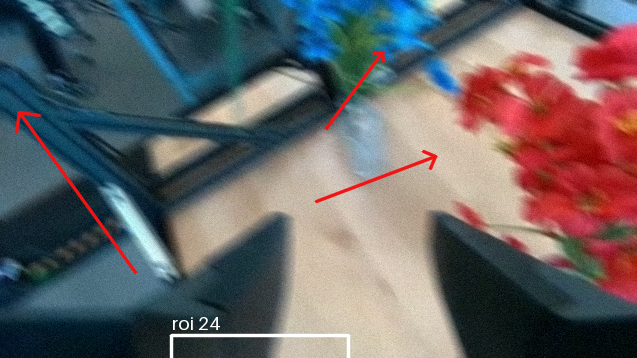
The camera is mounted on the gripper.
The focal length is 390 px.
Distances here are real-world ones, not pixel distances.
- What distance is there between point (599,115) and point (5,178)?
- ~2.861 m
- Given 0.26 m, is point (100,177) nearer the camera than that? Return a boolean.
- False
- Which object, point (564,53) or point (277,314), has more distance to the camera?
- Point (564,53)
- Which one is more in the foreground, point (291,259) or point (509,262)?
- Point (509,262)
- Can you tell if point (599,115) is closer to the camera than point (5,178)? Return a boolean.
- True
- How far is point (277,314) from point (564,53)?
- ~0.664 m
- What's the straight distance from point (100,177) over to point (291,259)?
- ~0.286 m
